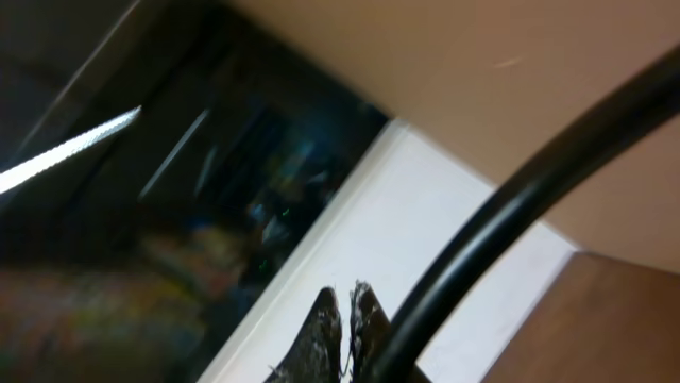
How far does the camera sit from the point at (173, 62) in feet? -> 5.9
I'd like the distance from the camera to the point at (426, 221). (in feet) -> 1.9
Tell me how far it is between the point at (173, 62) and the point at (426, 221). (in feet) -> 5.7
the depth at the point at (277, 140) in feet? -> 5.9
